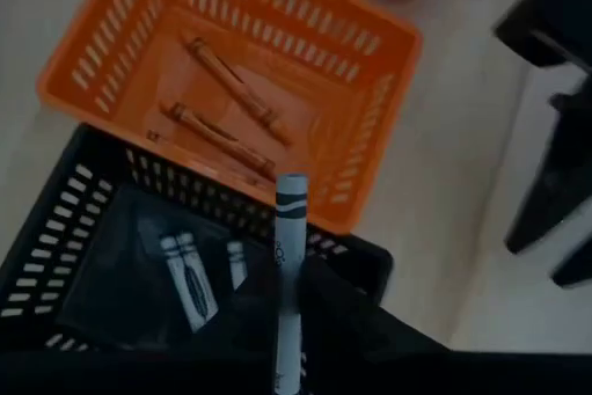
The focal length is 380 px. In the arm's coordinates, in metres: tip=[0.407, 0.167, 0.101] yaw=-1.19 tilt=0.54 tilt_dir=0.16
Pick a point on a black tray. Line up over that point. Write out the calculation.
Black tray: pixel (28, 290)
Going straight down, the gripper lands at: (245, 273)
Offset right in the picture ≈ -0.099 m
Offset up in the picture ≈ -0.009 m
Picture right, in the arm's axes = (cos(yaw), sin(yaw)) = (cos(-1.19), sin(-1.19)) = (0.372, -0.928)
Picture up, in the arm's axes = (-sin(yaw), cos(yaw)) = (0.928, 0.372)
Move = offset right * picture right + offset up * picture up = -0.099 * (0.372, -0.928) + (-0.009) * (0.928, 0.372) = (-0.045, 0.089) m
Target = tip + move = (0.407, 0.167) + (-0.045, 0.089) = (0.362, 0.256) m
Distance to move = sqrt((-0.045)^2 + 0.089^2) = 0.100 m
Lined up before moving (within 0.02 m)? 0.100 >= 0.02, so no
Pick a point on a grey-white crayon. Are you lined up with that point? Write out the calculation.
Grey-white crayon: pixel (285, 268)
Going straight down, the gripper lands at: (245, 273)
Offset right in the picture ≈ -0.003 m
Offset up in the picture ≈ 0.001 m
Picture right, in the arm's axes = (cos(yaw), sin(yaw)) = (cos(-1.19), sin(-1.19)) = (0.372, -0.928)
Picture up, in the arm's axes = (-sin(yaw), cos(yaw)) = (0.928, 0.372)
Move = offset right * picture right + offset up * picture up = -0.003 * (0.372, -0.928) + 0.001 * (0.928, 0.372) = (0.000, 0.003) m
Target = tip + move = (0.407, 0.167) + (0.000, 0.003) = (0.407, 0.170) m
Distance to move = sqrt(0.000^2 + 0.003^2) = 0.003 m
Lined up (within 0.02 m)? 0.003 < 0.02, so yes
